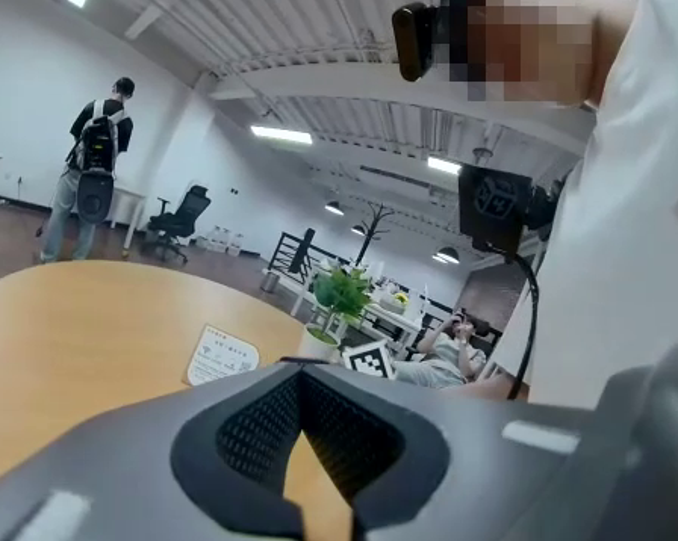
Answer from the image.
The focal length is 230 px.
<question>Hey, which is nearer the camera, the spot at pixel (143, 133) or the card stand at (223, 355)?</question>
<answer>card stand at (223, 355)</answer>
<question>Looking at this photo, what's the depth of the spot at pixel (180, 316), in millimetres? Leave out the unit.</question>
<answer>554</answer>
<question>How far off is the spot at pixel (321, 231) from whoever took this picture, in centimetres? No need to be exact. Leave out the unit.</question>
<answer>539</answer>
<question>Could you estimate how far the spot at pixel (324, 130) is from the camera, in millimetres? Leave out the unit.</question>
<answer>3855</answer>
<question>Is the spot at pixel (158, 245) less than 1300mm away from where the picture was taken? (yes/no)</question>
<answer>No</answer>
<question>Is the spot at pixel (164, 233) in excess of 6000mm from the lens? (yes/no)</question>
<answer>No</answer>
